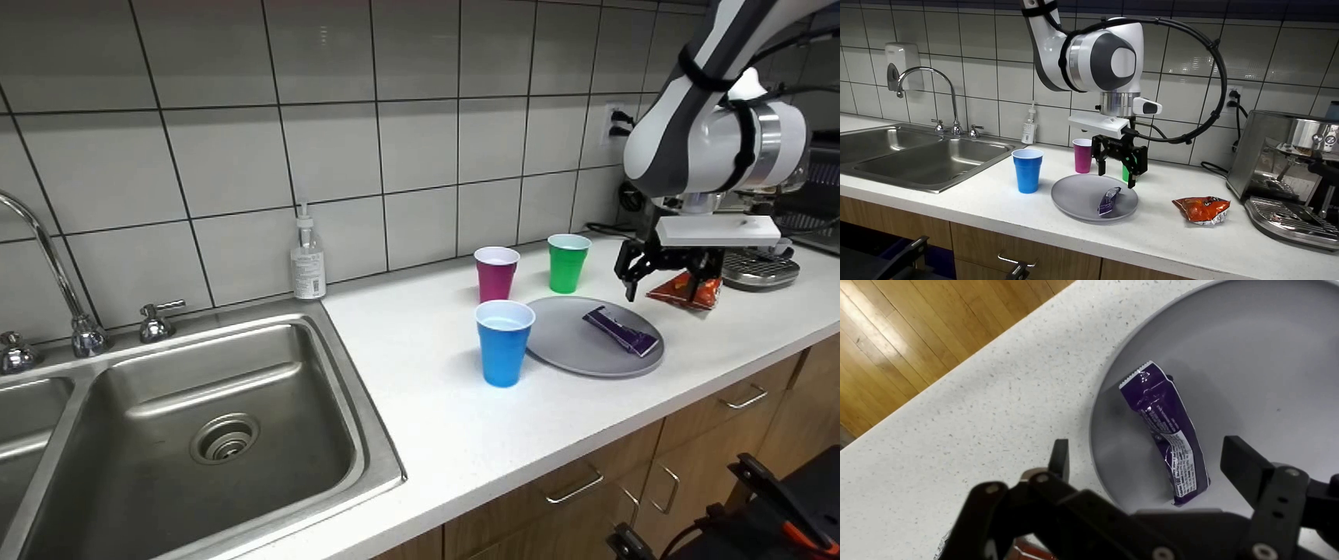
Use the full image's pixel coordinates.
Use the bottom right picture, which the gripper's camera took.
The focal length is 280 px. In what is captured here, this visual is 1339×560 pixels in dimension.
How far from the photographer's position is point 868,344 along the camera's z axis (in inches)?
44.07

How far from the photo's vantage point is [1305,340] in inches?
9.09

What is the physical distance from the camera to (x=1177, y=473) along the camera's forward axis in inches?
9.96

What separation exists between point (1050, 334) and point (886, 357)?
121.0cm

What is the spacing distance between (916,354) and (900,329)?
104mm

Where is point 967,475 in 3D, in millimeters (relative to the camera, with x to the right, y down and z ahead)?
(-131, 62, 300)

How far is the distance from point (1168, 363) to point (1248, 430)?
102mm

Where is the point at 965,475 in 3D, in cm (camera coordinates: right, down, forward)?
(-13.4, 6.3, 30.0)

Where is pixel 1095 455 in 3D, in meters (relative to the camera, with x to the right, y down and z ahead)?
(0.004, 0.037, 0.270)

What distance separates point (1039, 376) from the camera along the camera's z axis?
0.828 ft

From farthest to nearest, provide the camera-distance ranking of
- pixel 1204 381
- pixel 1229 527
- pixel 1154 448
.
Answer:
pixel 1154 448 → pixel 1204 381 → pixel 1229 527

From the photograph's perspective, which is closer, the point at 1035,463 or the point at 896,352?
the point at 1035,463

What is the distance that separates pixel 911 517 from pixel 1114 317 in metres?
0.31

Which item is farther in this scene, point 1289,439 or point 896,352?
point 896,352

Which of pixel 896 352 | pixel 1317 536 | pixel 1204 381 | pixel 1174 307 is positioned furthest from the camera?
pixel 896 352

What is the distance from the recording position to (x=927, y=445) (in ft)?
0.94

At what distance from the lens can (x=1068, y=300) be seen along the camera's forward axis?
0.23 meters

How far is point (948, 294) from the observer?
1.03 m

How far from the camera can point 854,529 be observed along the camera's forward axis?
33.6 cm

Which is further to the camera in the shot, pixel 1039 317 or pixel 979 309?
pixel 979 309

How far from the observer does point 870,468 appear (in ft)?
0.98

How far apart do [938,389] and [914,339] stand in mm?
1046

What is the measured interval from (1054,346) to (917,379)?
117.0cm
